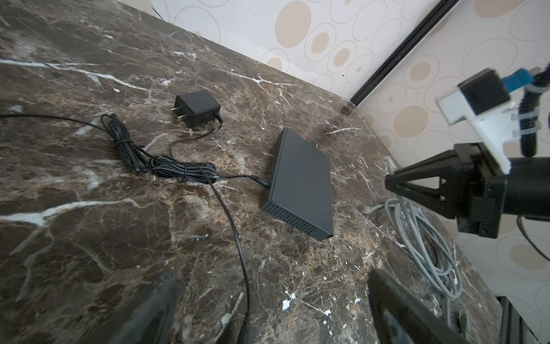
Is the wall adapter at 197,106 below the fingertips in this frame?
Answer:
No.
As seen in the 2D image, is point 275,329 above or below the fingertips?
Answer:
Below.
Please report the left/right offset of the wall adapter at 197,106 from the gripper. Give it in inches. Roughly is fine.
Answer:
Left: 4 in.
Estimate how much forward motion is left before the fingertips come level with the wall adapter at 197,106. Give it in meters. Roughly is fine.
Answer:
0.20 m.
